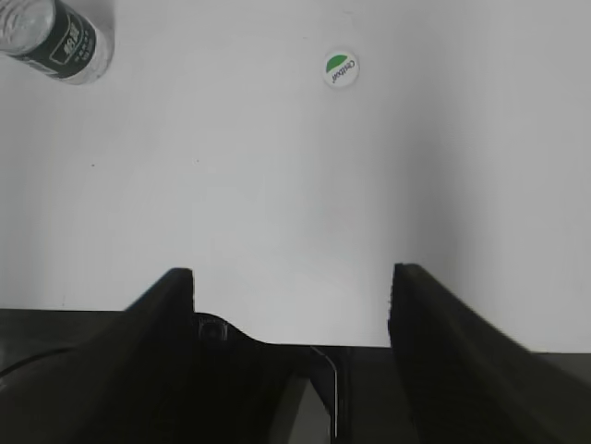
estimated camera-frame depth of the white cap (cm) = 39
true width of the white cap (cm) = 3
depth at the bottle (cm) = 33
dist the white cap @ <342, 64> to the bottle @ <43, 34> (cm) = 23
